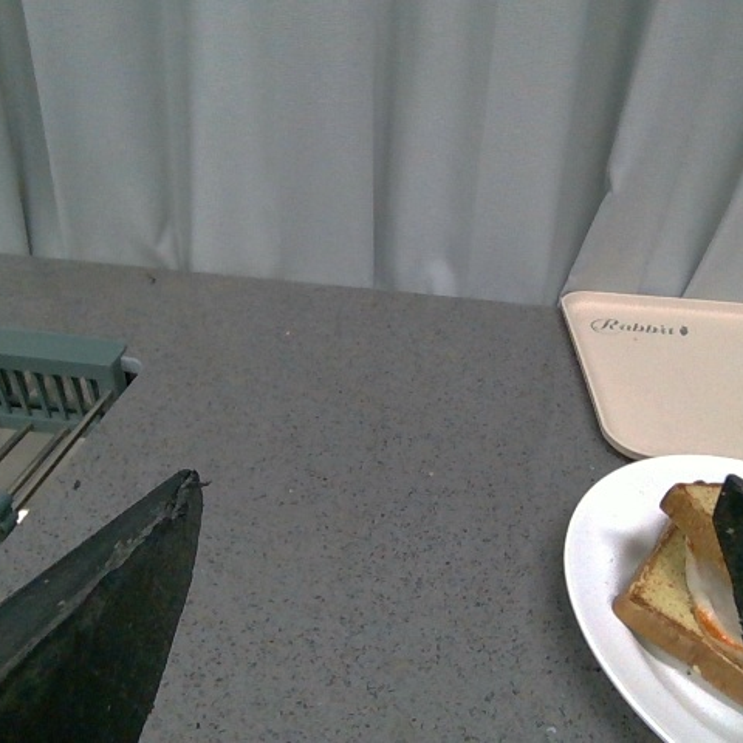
For alignment with the plate seen at [618, 519], would you move the gripper left or right? Right
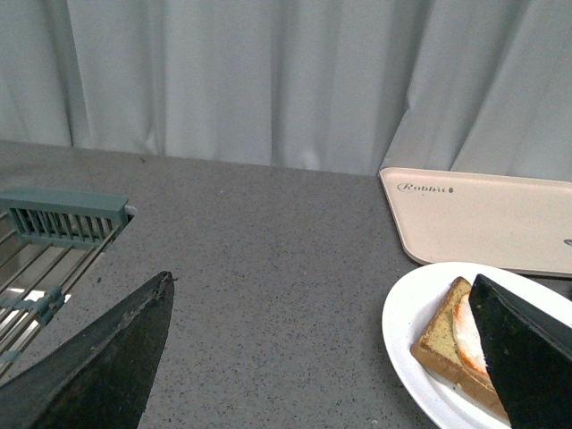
For alignment with the plate seen at [412, 303], would you move the gripper left or right? Right
